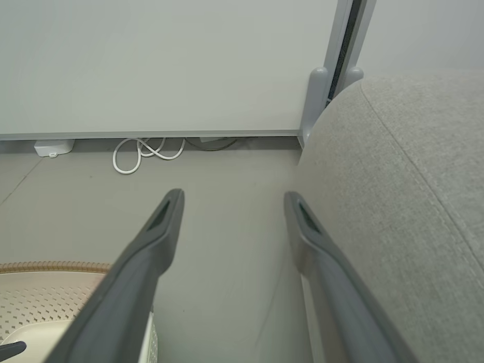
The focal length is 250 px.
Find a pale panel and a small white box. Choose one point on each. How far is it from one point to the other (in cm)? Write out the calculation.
Pale panel: at (124, 62), depth ~ 54.4 cm
Small white box: at (54, 148), depth ~ 70.9 cm
Offset across the image ~ 31.9 cm
Depth offset = 70.9 - 54.4 = 16.5 cm
Straight-line distance = sqrt(offset across the image**2 + depth offset**2) = sqrt(31.9**2 + 16.5**2) = 35.9 cm
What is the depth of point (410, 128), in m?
0.205
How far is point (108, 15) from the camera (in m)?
0.479
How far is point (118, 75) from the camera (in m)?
0.565
